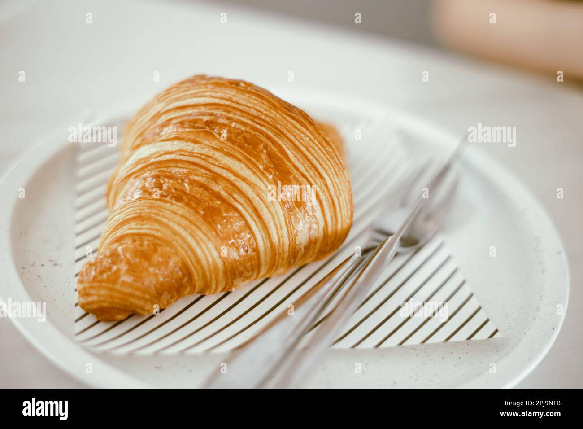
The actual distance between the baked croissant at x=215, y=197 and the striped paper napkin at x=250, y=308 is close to 5 centimeters.
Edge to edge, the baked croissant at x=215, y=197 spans 8 centimeters.
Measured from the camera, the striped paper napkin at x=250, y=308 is 34 centimeters away.
